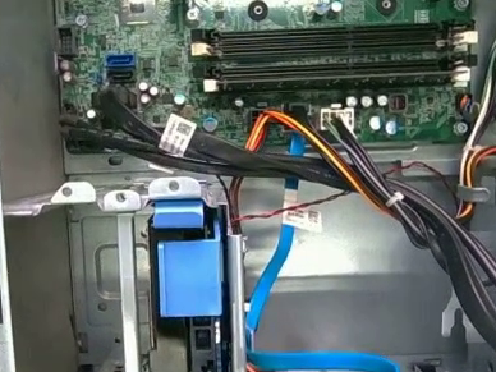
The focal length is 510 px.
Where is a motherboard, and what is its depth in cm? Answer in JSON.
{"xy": [230, 7], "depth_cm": 30.0}
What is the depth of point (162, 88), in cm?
30.4
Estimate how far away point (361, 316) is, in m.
0.333
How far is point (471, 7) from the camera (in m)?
0.296
